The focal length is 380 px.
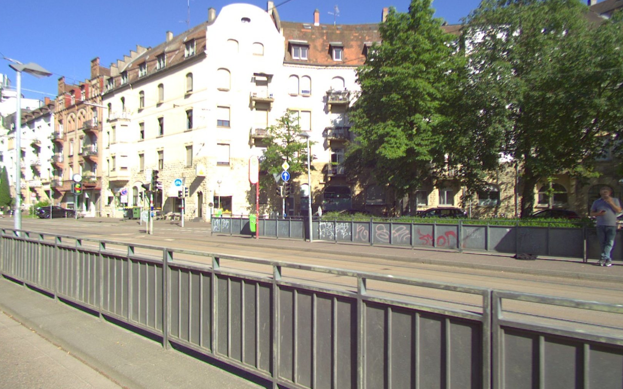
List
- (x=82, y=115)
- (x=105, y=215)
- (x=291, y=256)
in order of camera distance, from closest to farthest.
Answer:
(x=291, y=256)
(x=105, y=215)
(x=82, y=115)

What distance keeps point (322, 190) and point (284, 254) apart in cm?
2557

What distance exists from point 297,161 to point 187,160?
11312 mm

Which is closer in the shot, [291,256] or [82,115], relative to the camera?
[291,256]

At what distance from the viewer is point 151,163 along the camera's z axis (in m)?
39.9

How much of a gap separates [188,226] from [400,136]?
19.0m

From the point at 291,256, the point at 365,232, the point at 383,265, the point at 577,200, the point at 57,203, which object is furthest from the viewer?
the point at 57,203

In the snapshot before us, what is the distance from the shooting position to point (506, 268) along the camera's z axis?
894cm

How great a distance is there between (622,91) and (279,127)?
2277cm

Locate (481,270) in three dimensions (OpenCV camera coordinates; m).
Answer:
(3.93, 1.72, 9.18)

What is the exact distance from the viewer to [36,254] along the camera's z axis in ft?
18.8

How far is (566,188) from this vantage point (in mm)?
34477

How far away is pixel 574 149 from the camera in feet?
65.4

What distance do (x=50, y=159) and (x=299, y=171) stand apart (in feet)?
145

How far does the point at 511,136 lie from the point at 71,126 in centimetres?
5634

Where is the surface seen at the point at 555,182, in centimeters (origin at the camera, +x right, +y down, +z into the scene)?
(2095, -99, 3466)

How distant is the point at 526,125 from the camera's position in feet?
64.6

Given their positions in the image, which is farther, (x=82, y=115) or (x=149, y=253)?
(x=82, y=115)

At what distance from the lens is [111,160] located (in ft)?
141

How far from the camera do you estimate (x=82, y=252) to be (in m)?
11.9

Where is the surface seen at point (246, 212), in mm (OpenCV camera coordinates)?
(-6197, 1699, 35488)

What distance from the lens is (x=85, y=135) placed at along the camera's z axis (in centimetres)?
4840
